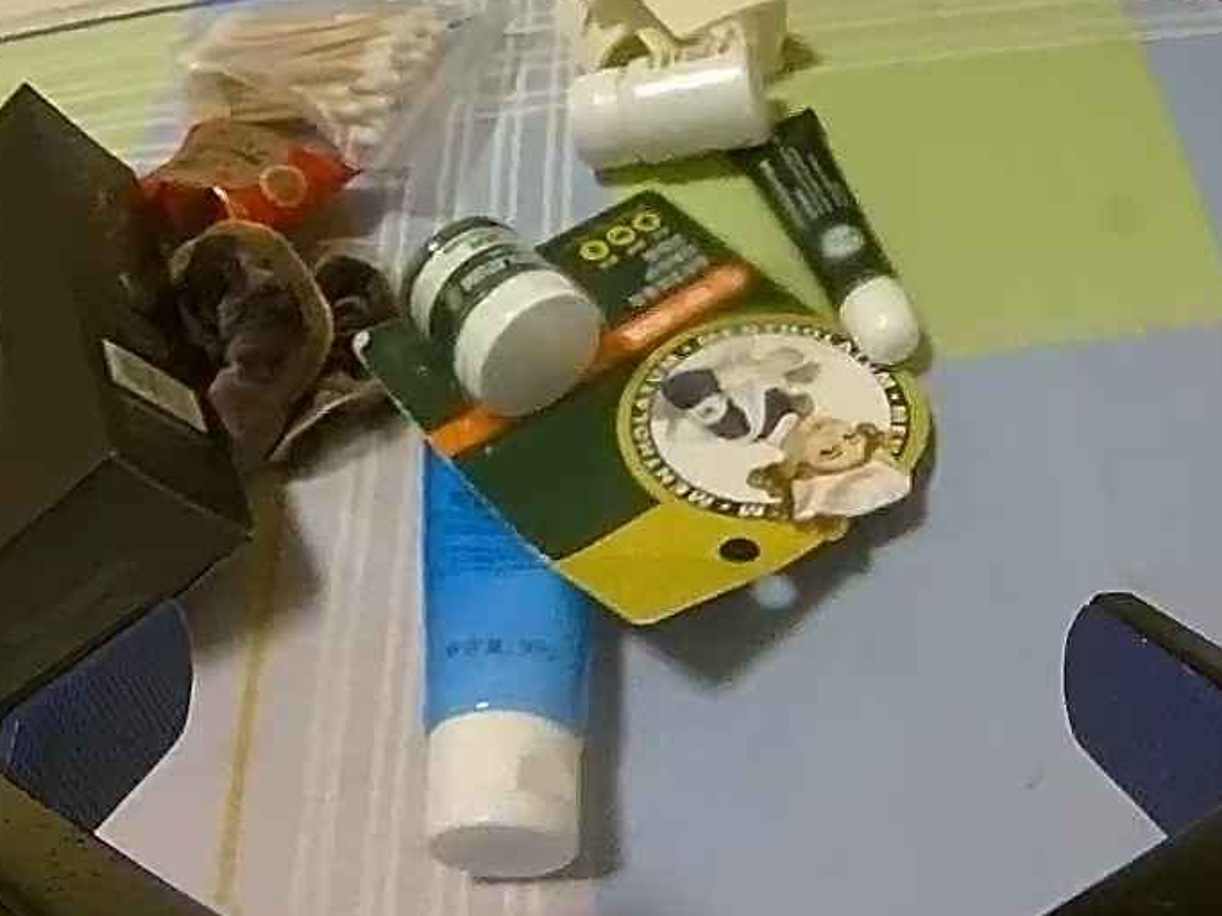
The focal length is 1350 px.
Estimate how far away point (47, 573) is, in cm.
24.5
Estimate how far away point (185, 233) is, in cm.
33.7
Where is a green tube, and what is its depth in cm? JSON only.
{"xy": [834, 228], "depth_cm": 30.7}
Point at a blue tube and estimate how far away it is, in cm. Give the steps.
Pixel: (503, 675)
Edges: (423, 668), (594, 668)
Span in pixels = 594 − 423 = 171 px
Physical span ≈ 3.2 cm
Depth = focal length × physical span / span in pixels = 1350 × 3.2 / 171 = 25.3 cm
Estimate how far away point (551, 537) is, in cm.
26.1
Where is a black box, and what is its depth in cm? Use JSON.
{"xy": [16, 389], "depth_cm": 25.5}
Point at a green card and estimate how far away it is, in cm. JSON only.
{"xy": [696, 433], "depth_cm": 28.1}
